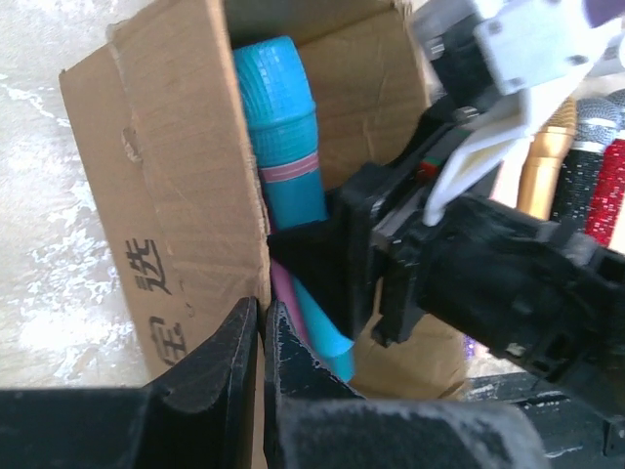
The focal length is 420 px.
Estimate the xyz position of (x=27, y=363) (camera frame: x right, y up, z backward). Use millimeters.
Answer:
(-192, -87, -270)

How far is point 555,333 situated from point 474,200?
0.055m

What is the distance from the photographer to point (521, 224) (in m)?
0.161

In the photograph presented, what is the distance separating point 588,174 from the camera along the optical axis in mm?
405

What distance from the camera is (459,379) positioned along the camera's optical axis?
0.836 ft

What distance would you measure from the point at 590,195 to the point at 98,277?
1.430ft

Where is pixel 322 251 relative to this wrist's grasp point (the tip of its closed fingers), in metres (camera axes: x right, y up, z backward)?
(0.022, 0.017, -0.064)

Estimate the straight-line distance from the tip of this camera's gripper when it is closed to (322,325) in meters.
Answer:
0.103

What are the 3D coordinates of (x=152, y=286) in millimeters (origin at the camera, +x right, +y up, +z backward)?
(-85, -28, -217)

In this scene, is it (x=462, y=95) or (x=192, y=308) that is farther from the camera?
(x=192, y=308)

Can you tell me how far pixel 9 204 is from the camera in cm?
25.2

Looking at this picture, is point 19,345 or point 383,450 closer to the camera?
point 383,450

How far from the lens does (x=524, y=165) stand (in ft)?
1.277

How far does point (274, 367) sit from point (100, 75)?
170 millimetres

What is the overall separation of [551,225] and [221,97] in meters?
0.127

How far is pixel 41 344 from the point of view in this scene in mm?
271

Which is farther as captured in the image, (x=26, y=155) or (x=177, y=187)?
(x=26, y=155)

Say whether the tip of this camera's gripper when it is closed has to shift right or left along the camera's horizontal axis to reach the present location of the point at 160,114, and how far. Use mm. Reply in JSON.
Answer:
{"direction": "left", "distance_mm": 41}

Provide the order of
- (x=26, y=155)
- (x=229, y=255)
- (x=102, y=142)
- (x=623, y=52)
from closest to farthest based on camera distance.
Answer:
(x=229, y=255)
(x=102, y=142)
(x=26, y=155)
(x=623, y=52)

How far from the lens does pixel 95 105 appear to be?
0.202 meters

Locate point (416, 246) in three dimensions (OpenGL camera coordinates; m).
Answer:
(0.036, -0.004, -0.149)

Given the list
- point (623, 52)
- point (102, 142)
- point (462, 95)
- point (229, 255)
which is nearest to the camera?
point (462, 95)

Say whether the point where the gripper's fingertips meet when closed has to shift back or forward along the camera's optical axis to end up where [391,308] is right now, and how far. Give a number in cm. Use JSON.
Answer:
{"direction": "forward", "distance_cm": 3.9}

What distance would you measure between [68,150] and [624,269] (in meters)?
0.293

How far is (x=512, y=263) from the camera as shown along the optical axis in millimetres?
158

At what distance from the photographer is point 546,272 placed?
153mm

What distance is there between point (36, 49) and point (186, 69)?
17.6cm
